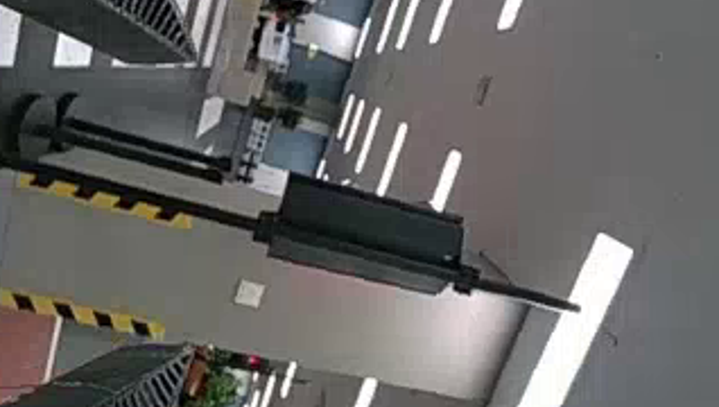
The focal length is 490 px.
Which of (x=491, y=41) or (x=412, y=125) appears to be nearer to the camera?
(x=491, y=41)

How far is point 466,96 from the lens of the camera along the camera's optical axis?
4.767 metres

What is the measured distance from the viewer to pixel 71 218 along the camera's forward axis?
91.64 inches

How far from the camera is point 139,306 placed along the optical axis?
245.7cm

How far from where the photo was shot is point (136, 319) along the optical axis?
2.467m

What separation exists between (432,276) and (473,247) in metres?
1.965

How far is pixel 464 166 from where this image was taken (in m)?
4.297

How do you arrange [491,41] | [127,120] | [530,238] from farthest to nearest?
[491,41], [127,120], [530,238]

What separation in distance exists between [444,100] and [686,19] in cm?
328.9

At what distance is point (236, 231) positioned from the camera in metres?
2.457

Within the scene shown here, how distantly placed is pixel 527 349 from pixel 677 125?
4.453 feet

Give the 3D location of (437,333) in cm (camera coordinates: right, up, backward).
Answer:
(43.7, -72.7, -271.6)

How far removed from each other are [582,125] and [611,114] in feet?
0.759

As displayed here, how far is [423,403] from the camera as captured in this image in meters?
3.708

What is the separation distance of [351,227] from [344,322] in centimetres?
100.9

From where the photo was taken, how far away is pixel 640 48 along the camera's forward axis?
2.423 metres

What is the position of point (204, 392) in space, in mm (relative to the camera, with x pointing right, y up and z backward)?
(-2993, -3668, -9530)

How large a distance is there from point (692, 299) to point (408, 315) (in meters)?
1.356

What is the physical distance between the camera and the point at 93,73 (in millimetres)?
2771

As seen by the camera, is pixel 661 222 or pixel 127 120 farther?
pixel 127 120

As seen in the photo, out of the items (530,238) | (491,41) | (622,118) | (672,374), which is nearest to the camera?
(672,374)

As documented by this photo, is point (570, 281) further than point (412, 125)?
No

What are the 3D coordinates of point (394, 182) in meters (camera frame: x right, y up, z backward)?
(0.470, 0.284, -6.500)
